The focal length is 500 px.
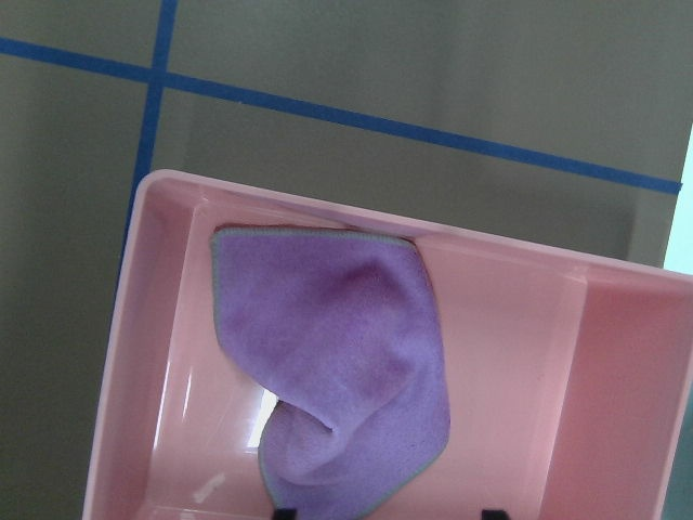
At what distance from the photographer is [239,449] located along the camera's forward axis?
36.2 centimetres

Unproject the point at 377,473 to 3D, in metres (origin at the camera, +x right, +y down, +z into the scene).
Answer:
(0.021, 0.156, 0.363)

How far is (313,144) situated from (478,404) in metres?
0.231

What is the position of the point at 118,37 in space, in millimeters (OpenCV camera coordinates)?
(-154, -149, 336)

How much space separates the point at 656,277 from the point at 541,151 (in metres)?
0.129

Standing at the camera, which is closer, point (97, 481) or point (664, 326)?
point (97, 481)

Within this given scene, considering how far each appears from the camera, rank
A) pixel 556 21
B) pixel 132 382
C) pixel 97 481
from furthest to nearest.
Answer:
1. pixel 556 21
2. pixel 132 382
3. pixel 97 481

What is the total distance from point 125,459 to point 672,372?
335mm

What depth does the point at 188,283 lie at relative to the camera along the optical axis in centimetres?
34.9

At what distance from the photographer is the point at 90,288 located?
34.6cm

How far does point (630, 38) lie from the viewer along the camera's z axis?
37.9cm

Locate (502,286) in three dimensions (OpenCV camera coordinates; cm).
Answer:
(11.7, 2.1, 37.8)

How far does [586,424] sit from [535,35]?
0.946 feet

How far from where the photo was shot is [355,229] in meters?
0.357

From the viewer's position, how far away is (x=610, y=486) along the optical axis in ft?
1.099

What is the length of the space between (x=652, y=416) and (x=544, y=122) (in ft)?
0.706

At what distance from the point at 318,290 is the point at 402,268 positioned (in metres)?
0.062

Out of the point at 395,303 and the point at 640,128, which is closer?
the point at 395,303

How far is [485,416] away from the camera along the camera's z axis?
38.5 cm

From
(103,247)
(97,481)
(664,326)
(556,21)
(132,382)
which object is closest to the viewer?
(97,481)

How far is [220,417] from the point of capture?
1.176 feet

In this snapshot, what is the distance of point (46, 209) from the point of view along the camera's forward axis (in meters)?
0.339
